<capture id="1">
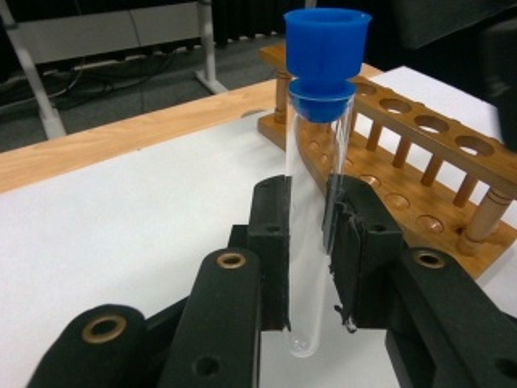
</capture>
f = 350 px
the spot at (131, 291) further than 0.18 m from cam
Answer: yes
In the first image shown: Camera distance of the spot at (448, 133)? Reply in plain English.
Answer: The distance between the lens and the spot at (448, 133) is 0.216 m.
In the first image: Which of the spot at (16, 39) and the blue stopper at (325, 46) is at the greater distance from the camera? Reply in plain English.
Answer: Of the two, the spot at (16, 39) and the blue stopper at (325, 46), the farther is the spot at (16, 39).
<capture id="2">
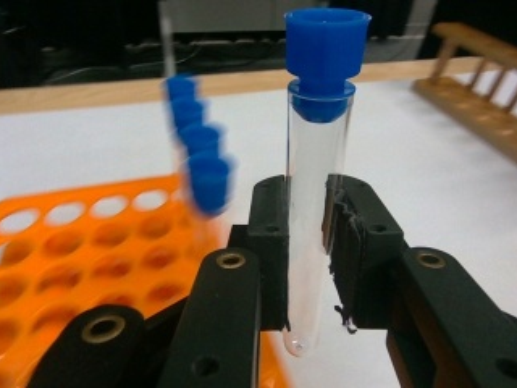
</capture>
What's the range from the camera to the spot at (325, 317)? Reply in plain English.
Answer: The z-distance from the camera to the spot at (325, 317) is 0.211 m.
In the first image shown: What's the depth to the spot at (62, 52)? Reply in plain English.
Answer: The camera sees the spot at (62, 52) at a depth of 1.448 m.
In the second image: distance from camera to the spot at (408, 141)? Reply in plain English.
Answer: The spot at (408, 141) is at a depth of 0.366 m.
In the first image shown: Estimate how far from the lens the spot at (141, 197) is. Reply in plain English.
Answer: The distance between the lens and the spot at (141, 197) is 0.292 m.
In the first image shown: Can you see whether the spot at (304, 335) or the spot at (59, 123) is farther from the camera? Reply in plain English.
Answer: Of the pair the spot at (304, 335) and the spot at (59, 123), the one farther out is the spot at (59, 123).
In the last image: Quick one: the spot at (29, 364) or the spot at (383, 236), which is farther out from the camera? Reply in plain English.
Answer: For the spot at (383, 236) versus the spot at (29, 364), the deeper object is the spot at (29, 364).
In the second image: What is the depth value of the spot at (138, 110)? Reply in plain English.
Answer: The distance from the camera to the spot at (138, 110) comes out to 0.373 m.
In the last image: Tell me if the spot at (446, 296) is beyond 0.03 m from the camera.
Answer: yes
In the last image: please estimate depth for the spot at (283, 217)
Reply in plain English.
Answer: The spot at (283, 217) lies at roughly 0.079 m from the camera.
